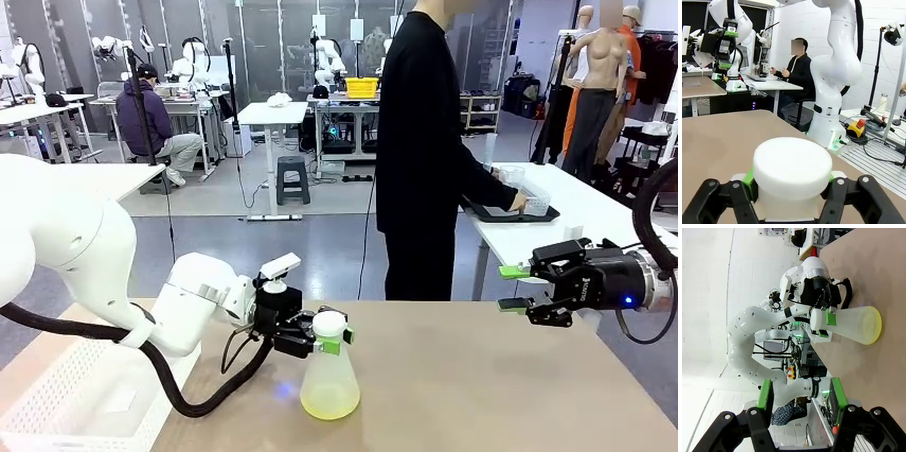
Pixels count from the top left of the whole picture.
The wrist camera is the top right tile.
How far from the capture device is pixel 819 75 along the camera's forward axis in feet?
2.184

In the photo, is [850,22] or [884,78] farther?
[884,78]

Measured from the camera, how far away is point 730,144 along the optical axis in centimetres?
41.9

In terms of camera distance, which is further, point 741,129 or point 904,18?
point 904,18

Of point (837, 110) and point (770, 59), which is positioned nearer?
point (837, 110)

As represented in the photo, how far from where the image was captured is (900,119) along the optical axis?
3.796ft

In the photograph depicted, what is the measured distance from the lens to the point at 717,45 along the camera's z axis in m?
0.358

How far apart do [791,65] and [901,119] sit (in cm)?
176.3

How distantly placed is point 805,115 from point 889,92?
1643 mm

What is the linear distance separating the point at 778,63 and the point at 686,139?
4238mm

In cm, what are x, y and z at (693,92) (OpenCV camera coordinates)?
(-89.2, -17.7, 131.9)

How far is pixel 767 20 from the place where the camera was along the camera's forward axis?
4.426m

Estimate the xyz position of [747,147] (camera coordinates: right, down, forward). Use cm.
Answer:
(-12.1, 9.1, 41.9)

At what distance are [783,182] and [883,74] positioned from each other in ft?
8.843

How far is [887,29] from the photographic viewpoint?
40.58 inches

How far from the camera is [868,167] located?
60.9 cm

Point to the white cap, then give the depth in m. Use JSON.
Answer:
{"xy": [793, 169], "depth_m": 0.093}

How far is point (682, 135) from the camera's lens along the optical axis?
1.381 ft
